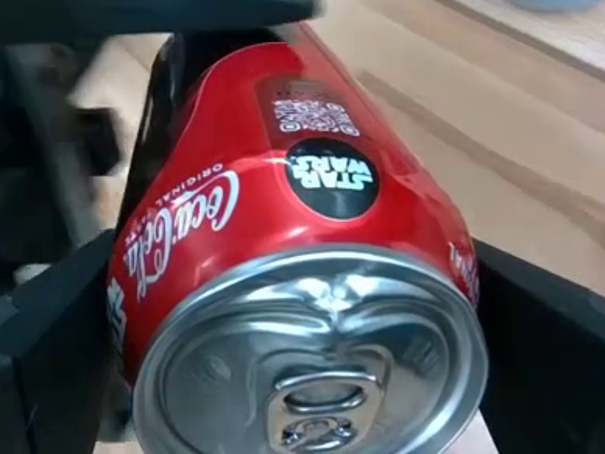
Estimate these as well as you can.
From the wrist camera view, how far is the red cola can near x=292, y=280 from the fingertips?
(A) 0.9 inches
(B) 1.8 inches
(B) 1.8 inches
